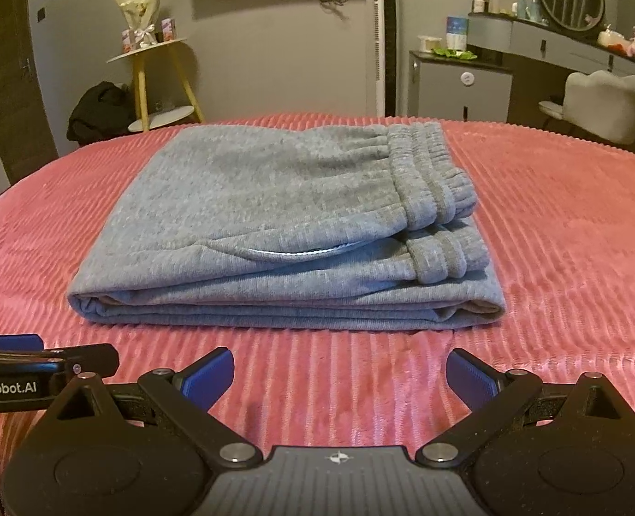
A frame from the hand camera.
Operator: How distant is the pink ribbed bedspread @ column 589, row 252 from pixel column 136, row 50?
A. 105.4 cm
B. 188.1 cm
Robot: B. 188.1 cm
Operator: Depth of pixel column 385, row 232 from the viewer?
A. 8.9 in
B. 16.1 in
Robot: A. 8.9 in
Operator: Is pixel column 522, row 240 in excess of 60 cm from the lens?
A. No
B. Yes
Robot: A. No
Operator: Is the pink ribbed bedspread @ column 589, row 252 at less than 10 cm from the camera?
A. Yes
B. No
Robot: B. No
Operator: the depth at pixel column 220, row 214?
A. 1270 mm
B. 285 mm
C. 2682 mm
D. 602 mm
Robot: B. 285 mm
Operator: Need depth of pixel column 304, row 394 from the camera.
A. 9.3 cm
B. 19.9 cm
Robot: B. 19.9 cm
